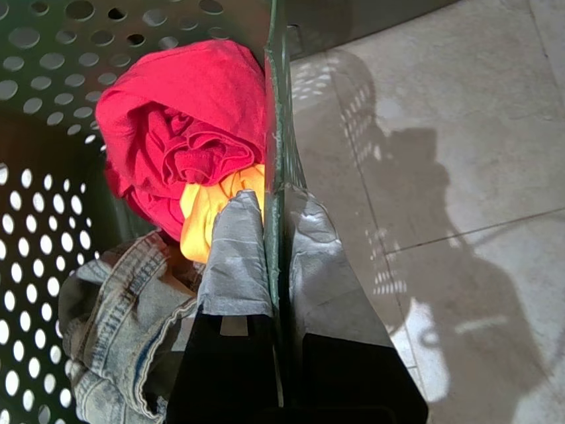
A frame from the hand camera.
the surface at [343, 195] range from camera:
0.817 meters
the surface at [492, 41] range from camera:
0.804 meters
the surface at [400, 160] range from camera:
0.808 meters
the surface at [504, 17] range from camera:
0.804 meters
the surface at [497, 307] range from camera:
0.769 meters
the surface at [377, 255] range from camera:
0.802 meters
